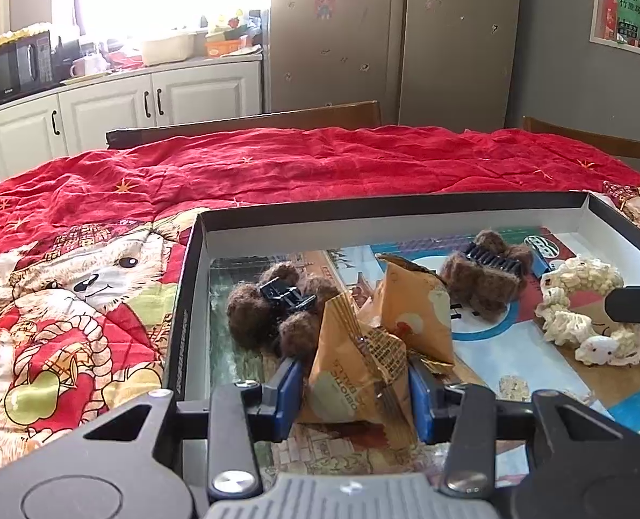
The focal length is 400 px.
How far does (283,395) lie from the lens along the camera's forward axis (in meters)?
0.115

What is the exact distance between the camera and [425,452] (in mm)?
141

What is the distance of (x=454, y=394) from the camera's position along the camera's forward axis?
0.338 ft

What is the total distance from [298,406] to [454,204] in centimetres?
19.6

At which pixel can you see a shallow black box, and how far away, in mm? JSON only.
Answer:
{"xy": [389, 203], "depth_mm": 263}

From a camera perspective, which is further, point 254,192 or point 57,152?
point 57,152

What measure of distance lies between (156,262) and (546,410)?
0.252 m

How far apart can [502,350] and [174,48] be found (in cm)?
172.2

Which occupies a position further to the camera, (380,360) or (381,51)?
(381,51)

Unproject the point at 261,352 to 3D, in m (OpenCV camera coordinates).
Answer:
(-0.028, 0.045, 0.187)

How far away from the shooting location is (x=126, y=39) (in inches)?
61.84

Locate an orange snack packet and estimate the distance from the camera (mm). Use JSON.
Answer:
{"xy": [357, 364], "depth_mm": 134}

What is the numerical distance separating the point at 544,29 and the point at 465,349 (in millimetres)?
1480

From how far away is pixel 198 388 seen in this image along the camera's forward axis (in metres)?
0.160

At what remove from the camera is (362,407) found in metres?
0.132

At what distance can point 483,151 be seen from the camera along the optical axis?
18.57 inches

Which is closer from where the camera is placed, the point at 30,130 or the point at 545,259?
the point at 545,259

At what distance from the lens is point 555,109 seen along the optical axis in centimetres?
116.7

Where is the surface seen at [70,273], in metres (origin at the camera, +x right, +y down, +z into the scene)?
(-0.183, 0.009, 0.251)
